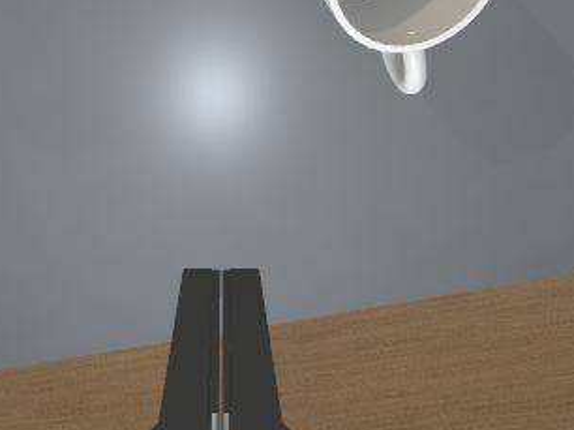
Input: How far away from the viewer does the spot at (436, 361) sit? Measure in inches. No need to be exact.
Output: Roughly 72 inches.
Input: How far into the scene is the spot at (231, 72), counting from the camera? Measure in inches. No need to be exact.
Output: Roughly 11 inches.
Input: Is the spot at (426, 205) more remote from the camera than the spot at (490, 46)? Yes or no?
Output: Yes.
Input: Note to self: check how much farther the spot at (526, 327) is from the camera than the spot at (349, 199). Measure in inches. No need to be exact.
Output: Roughly 54 inches.
